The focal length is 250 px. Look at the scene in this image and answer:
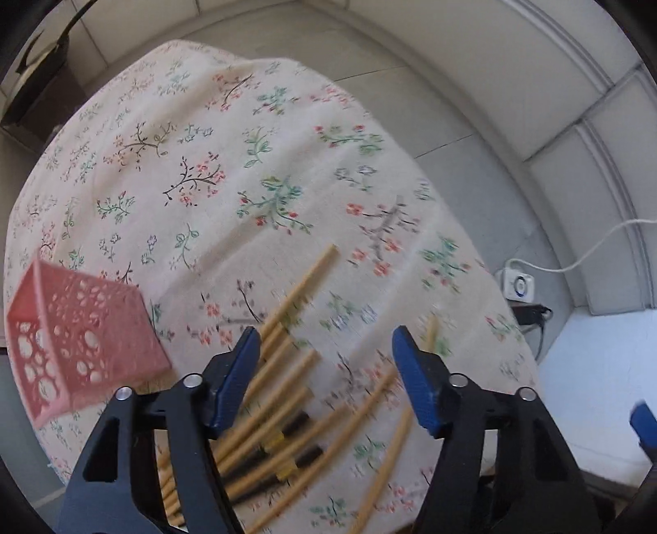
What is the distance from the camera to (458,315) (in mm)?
164

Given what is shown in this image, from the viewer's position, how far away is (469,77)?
391 mm

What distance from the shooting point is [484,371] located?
0.516 feet

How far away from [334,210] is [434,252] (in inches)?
3.03

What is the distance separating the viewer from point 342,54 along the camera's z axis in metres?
0.544

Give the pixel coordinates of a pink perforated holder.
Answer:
(78,332)

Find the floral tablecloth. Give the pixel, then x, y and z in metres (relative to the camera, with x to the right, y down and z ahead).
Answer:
(230, 164), at (-0.075, -0.080, 0.172)

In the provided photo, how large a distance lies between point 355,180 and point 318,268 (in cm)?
7.0

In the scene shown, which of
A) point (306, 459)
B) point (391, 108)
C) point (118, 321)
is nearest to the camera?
point (118, 321)

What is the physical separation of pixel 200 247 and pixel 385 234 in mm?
129

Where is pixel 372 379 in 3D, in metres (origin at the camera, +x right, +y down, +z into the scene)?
(0.029, 0.073, 0.154)

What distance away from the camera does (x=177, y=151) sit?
0.172m

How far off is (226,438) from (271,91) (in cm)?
28.8

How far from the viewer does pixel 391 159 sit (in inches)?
7.14

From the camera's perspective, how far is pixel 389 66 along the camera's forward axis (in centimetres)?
54.4

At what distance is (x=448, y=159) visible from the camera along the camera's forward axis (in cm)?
49.2

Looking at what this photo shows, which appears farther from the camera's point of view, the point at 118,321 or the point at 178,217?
the point at 178,217

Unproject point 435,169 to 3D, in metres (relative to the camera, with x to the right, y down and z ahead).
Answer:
(0.232, -0.214, 0.483)

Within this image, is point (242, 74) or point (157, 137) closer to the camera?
point (157, 137)
